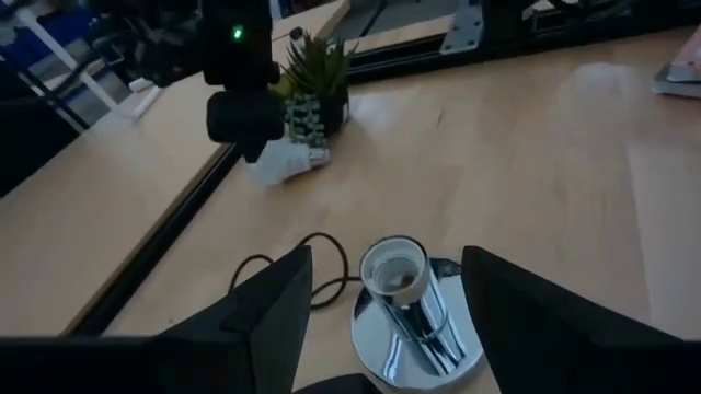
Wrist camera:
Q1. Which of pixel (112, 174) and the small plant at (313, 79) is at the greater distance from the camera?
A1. pixel (112, 174)

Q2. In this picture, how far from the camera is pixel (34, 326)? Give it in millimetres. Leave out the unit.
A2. 390

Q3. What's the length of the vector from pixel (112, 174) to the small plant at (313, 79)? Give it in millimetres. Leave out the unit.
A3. 462

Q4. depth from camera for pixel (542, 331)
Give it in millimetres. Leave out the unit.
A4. 67

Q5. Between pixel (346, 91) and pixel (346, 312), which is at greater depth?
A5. pixel (346, 91)

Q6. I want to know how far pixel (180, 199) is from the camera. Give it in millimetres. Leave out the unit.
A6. 478

